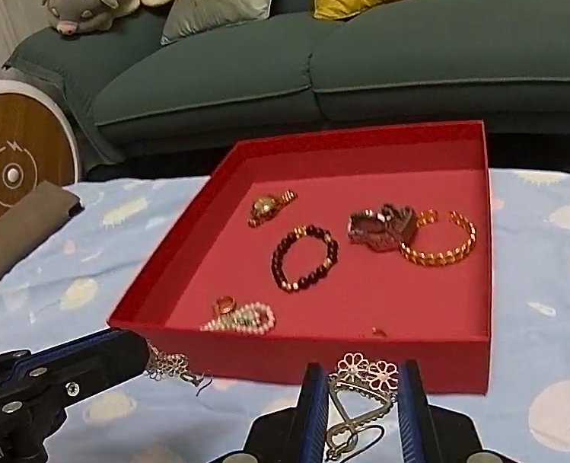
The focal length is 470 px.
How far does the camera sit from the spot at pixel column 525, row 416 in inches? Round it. 8
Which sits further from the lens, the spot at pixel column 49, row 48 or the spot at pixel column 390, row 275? spot at pixel column 49, row 48
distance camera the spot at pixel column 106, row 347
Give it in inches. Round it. 6
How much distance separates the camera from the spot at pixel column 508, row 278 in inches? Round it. 11
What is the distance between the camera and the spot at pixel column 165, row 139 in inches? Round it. 49
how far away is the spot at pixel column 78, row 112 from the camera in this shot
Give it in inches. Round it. 51
